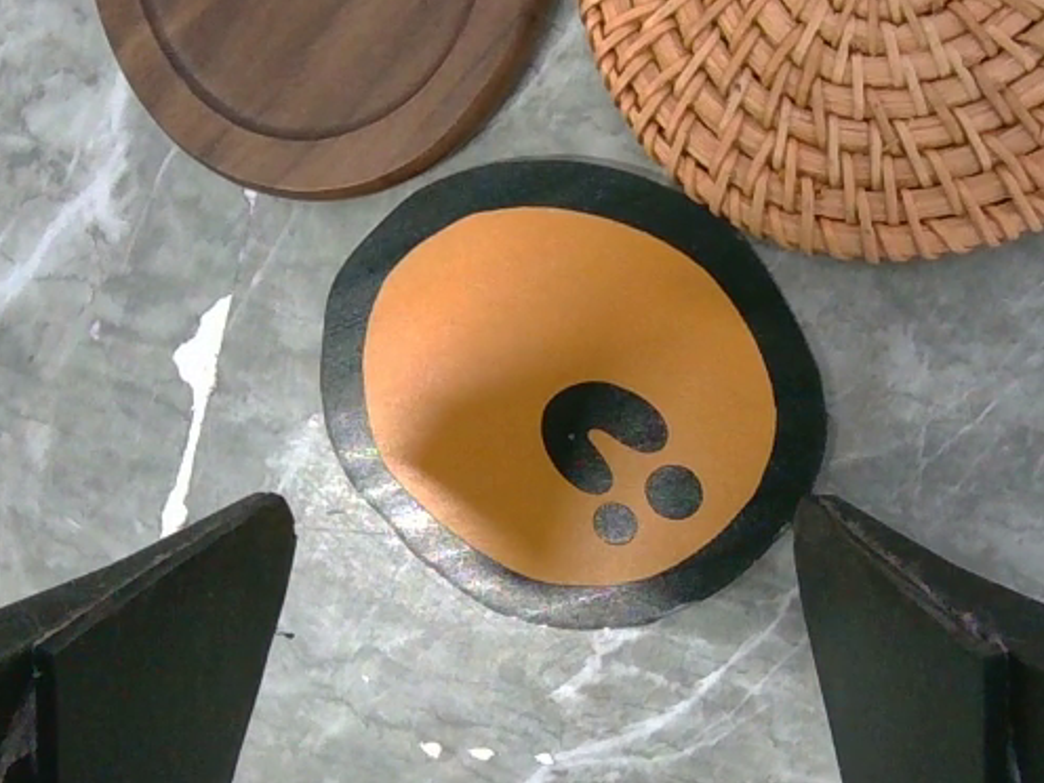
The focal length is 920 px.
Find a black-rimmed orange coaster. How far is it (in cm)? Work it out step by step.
Pixel: (575, 403)
Edges: (404, 204), (740, 572)
Size in the image = √((740 - 404)² + (572 - 204)²) = 498 px
Actual size ≈ 8.7 cm
Distance from the camera = focal length · actual size / size in the image = 920 · 8.7 / 498 = 16.1 cm
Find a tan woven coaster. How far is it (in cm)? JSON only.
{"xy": [904, 68], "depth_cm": 13.3}
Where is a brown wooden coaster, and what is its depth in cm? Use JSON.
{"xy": [320, 24], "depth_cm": 15.7}
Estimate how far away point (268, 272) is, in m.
0.175
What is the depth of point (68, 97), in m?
0.181
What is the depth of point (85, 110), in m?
0.180
